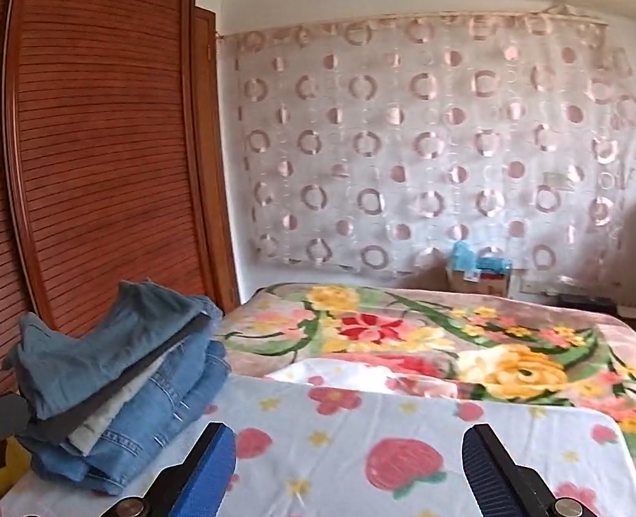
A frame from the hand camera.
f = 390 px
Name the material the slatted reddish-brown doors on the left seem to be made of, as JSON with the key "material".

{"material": "wood"}

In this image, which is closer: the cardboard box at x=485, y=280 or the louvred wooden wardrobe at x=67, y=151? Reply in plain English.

Between the louvred wooden wardrobe at x=67, y=151 and the cardboard box at x=485, y=280, the nearer to the camera turns out to be the louvred wooden wardrobe.

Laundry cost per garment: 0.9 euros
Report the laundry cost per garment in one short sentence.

The laundry cost per garment is 0.9 euros.

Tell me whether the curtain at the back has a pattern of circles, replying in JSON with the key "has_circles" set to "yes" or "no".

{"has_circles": "yes"}

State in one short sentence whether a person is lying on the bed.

No, nobody is lying on the bed.

